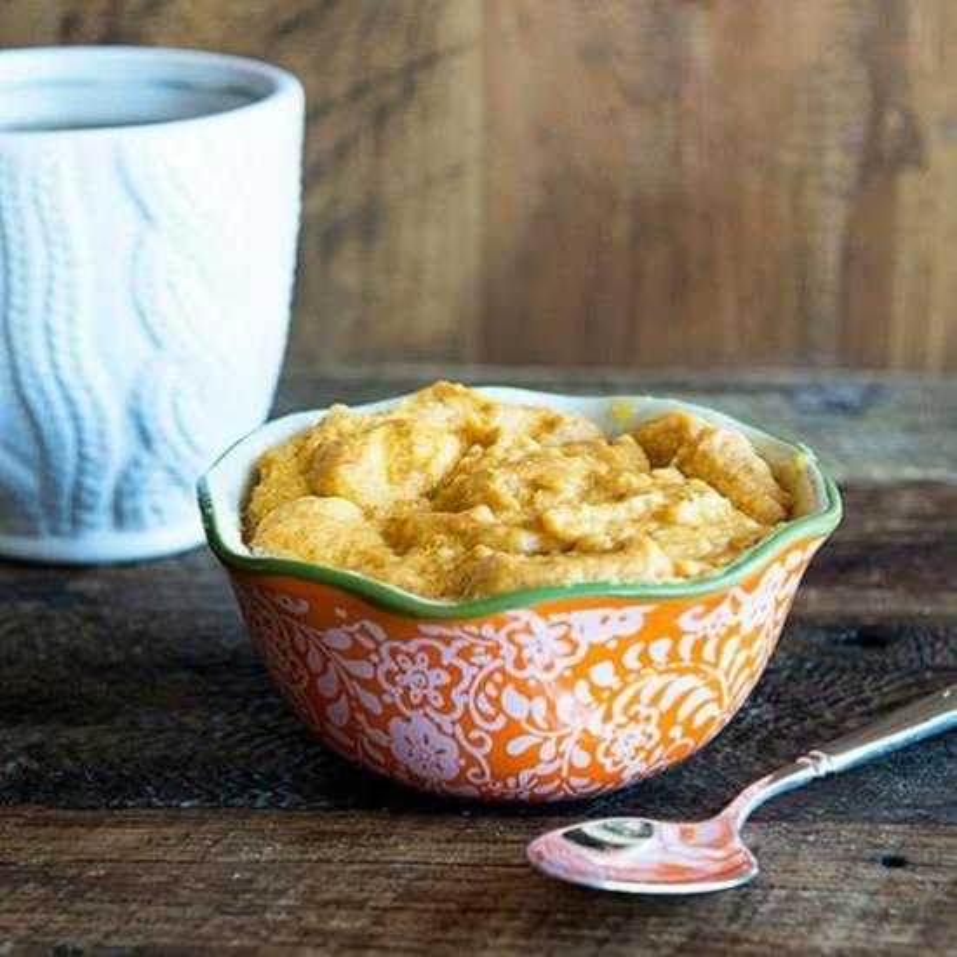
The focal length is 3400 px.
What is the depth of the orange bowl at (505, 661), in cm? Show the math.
Endpoints: (199, 489), (839, 525)
Physical size: about 13.4 cm
Size in pixels = sqrt((839 - 199)^2 + (525 - 489)^2) = 641 px
Distance = focal length * physical size / size in pixels = 3400 * 13.4 / 641 = 71.1 cm
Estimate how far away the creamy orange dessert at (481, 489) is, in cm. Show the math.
Endpoints: (254, 465), (770, 534)
Physical size: about 11.4 cm
Size in pixels = sqrt((770 - 254)^2 + (534 - 465)^2) = 521 px
Distance = focal length * physical size / size in pixels = 3400 * 11.4 / 521 = 74.4 cm
